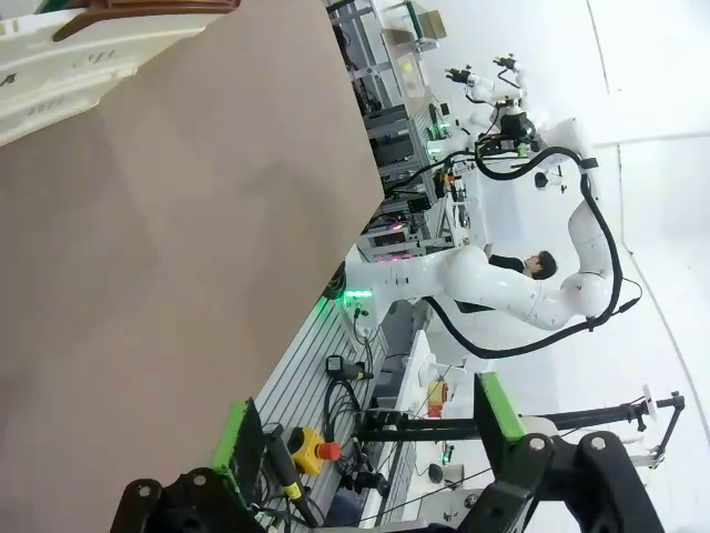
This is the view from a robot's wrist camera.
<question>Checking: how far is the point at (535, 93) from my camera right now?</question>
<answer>3.312 m</answer>
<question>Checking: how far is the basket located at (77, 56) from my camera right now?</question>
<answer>0.174 m</answer>
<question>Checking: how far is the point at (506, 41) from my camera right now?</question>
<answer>3.145 m</answer>
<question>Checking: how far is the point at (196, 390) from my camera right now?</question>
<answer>0.422 m</answer>
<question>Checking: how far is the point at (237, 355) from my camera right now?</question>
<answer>0.507 m</answer>
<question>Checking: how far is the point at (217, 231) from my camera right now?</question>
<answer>0.504 m</answer>
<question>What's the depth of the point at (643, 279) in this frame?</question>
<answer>3.137 m</answer>
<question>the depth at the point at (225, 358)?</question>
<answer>0.483 m</answer>
